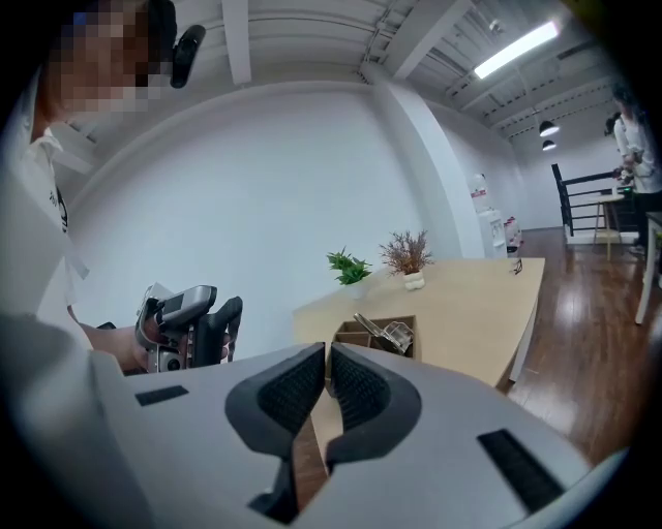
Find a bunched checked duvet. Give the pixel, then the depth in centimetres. I don't see the bunched checked duvet anywhere in the frame.
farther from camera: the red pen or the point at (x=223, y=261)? I'd need a view that shows the red pen, and this one doesn't.
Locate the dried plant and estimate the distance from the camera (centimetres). (x=407, y=252), 64.1 centimetres
